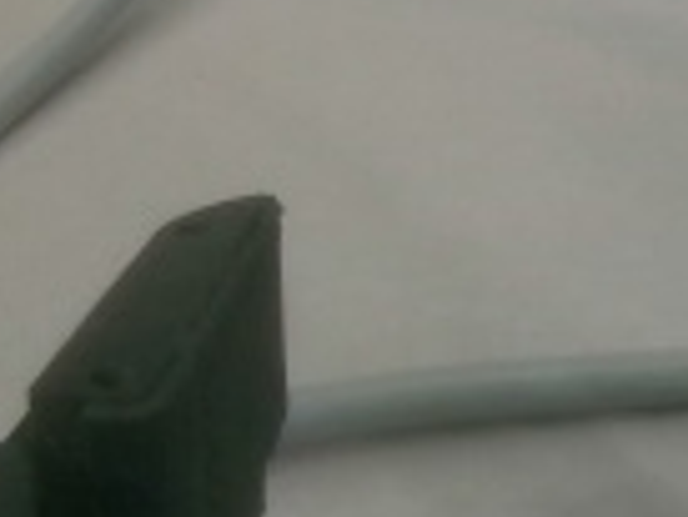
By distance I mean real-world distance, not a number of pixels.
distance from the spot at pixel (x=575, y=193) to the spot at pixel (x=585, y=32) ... 3 centimeters
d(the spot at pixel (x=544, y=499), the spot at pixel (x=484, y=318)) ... 3 centimeters
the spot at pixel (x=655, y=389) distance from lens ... 14 centimeters
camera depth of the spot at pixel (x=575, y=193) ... 17 centimeters
